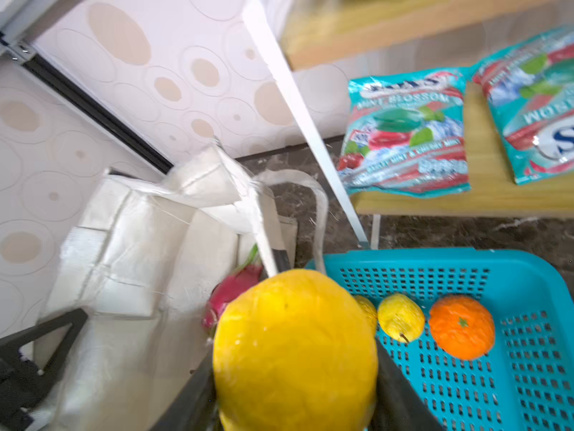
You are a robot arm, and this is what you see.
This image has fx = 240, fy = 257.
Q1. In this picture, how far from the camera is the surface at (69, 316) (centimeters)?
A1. 29.5 cm

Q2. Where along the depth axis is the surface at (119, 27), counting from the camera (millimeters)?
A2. 458 mm

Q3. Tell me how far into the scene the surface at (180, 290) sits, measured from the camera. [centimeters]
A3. 41.5 cm

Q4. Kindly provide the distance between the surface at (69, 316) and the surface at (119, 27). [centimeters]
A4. 47.0 cm

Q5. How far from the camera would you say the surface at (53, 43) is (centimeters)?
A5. 50.7 cm

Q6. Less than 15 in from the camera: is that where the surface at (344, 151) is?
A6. yep

